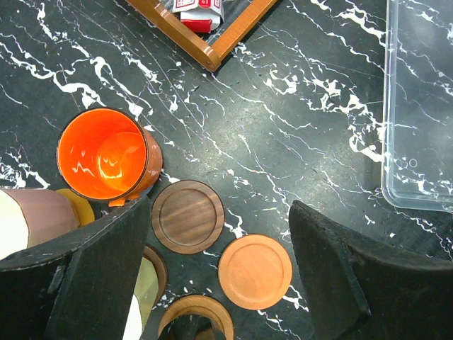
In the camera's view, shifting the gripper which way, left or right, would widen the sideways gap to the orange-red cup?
right
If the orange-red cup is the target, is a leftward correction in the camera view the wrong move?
no
